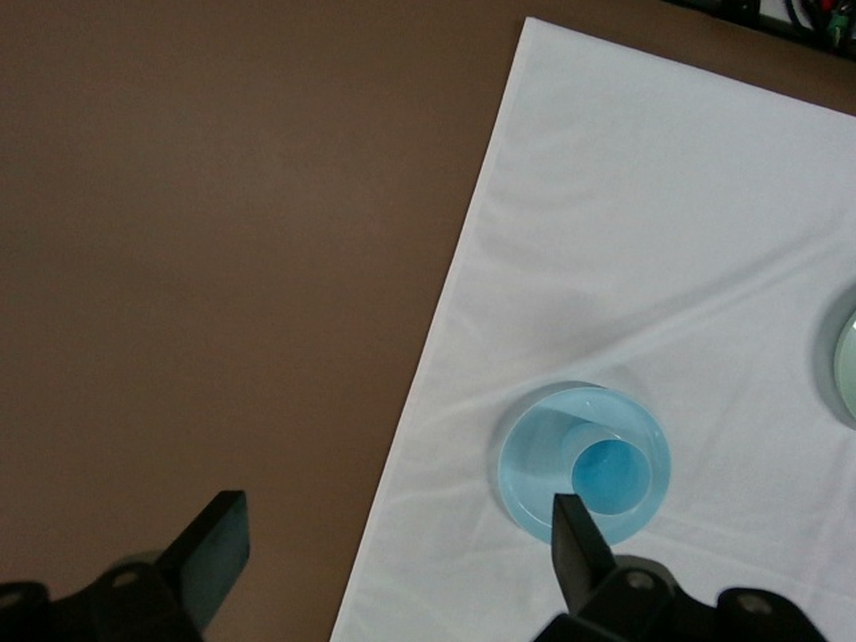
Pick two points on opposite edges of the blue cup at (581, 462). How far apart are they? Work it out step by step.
Real size ≈ 18.5 cm
Endpoints: (499, 461), (669, 465)
Size in pixels = √((669 − 499)² + (465 − 461)²) = 170 px
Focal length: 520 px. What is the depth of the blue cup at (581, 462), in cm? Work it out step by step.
Distance from the camera = focal length × real size / size in pixels = 520 × 18.5 / 170 = 56.6 cm
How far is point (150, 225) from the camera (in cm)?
54.3
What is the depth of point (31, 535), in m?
0.595
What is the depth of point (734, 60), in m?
0.510
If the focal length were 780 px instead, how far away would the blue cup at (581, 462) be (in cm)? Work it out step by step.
Distance from the camera = focal length × real size / size in pixels = 780 × 18.5 / 170 = 84.9 cm
